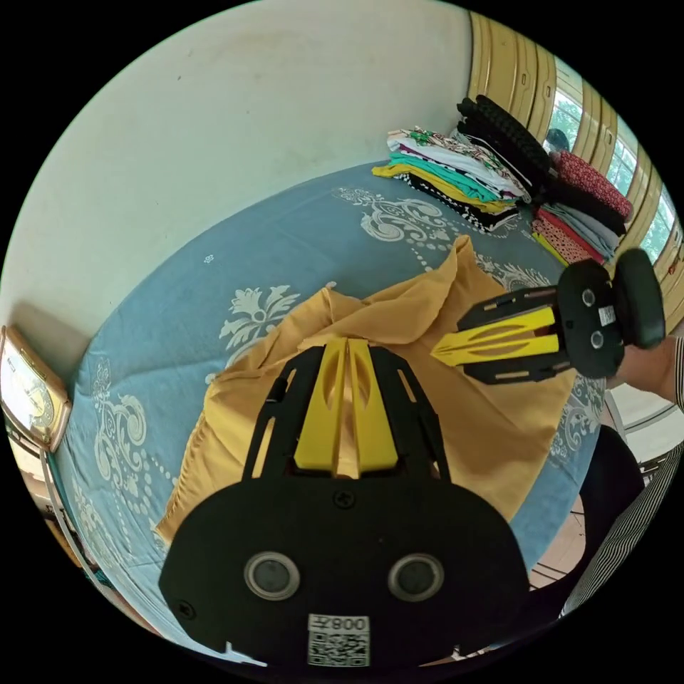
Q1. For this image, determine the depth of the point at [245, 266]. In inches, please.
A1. 15.3 inches

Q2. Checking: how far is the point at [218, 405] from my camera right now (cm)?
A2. 23.4 centimetres

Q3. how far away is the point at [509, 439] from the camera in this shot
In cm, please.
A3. 23.3 centimetres

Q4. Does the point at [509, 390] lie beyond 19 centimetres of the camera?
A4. yes

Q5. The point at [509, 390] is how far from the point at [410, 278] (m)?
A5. 0.282 metres

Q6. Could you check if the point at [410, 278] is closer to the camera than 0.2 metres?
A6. no

